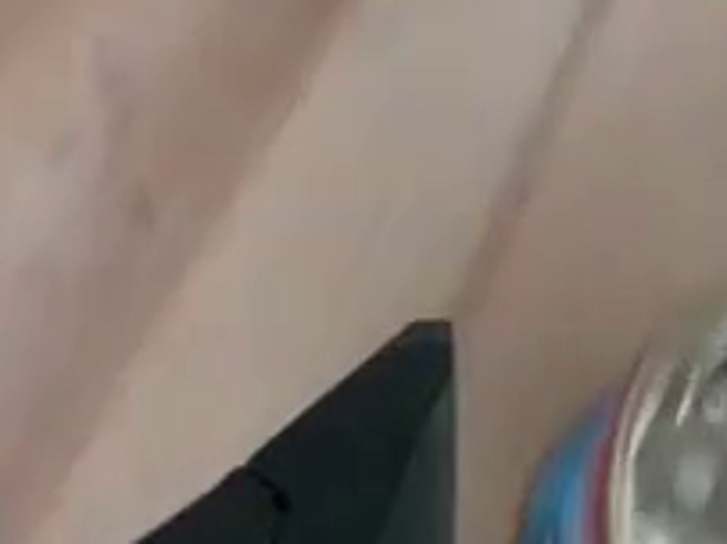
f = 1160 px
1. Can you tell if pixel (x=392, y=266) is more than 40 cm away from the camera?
no
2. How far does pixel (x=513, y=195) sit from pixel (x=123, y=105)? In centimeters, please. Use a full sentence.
The vector from pixel (x=123, y=105) to pixel (x=513, y=195) has a length of 6.9 cm.
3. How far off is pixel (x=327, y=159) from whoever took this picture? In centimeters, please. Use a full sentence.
The camera is separated from pixel (x=327, y=159) by 19.8 cm.
